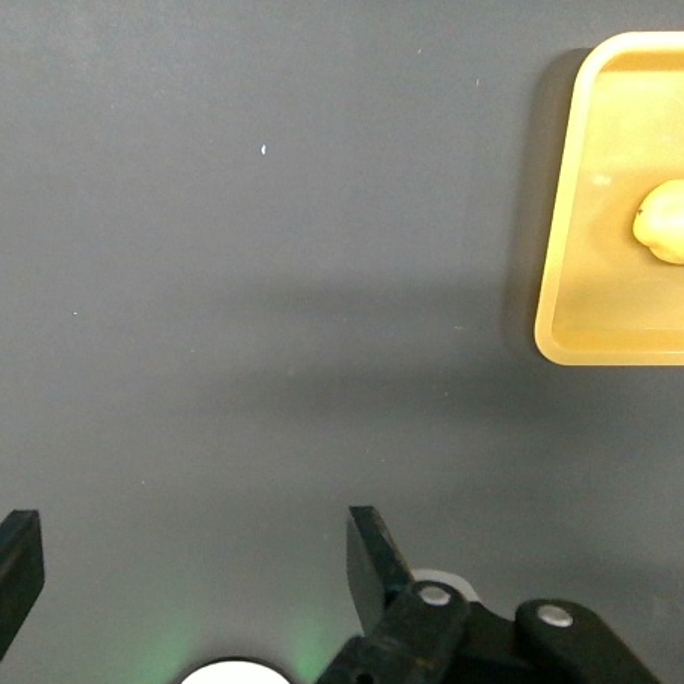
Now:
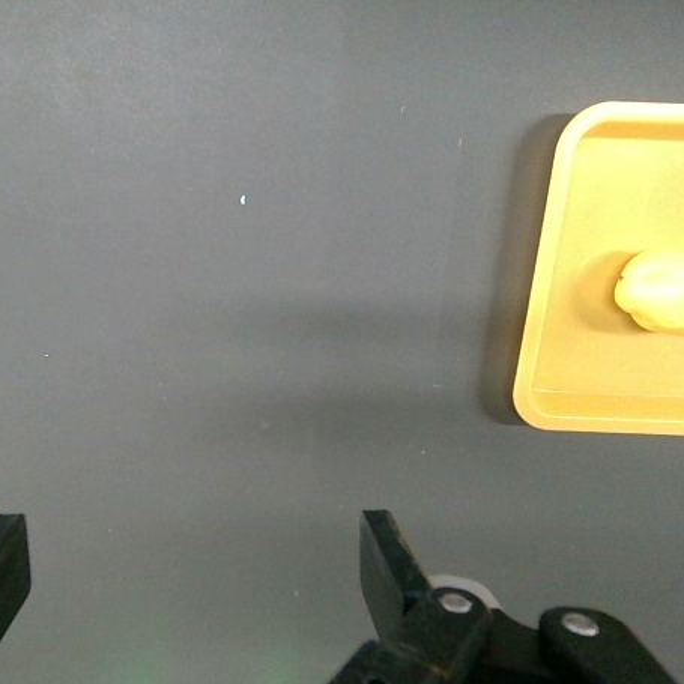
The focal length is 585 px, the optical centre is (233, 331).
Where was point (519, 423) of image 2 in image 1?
[541, 359]
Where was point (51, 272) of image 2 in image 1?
[77, 230]
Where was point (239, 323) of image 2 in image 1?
[264, 273]
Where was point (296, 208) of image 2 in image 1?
[317, 155]
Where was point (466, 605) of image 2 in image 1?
on the gripper
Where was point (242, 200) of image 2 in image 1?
[263, 150]
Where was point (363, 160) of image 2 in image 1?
[381, 104]
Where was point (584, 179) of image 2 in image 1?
[601, 114]
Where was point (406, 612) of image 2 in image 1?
on the gripper
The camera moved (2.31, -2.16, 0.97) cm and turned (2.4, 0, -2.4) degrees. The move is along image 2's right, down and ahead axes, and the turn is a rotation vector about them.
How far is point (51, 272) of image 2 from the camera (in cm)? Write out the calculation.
Match in image 1: (77, 230)
Lens distortion: small
With the camera's turn undone = (77, 230) rotated by (-2.4, 0, 2.4) degrees = (82, 249)
Disparity in x = 82 - 51 = 31 px
Pixels from centre = 82 - 233 = -151 px
Depth = (focal length * move right - pixels from centre * move ahead) / disparity = (585 * 2.31 - (-151) * 0.97) / 31 = (1351.35 - (-146.47)) / 31 = 1497.82 / 31 = 48.3 cm
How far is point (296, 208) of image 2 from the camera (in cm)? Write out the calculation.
Match in image 1: (317, 155)
Lens distortion: small
With the camera's turn undone = (317, 155) rotated by (-2.4, 0, 2.4) degrees = (323, 185)
Disparity in x = 323 - 296 = 27 px
Pixels from centre = 323 - 233 = 90 px
Depth = (focal length * move right - pixels from centre * move ahead) / disparity = (585 * 2.31 - 90 * 0.97) / 27 = (1351.35 - 87.3) / 27 = 1264.05 / 27 = 46.8 cm
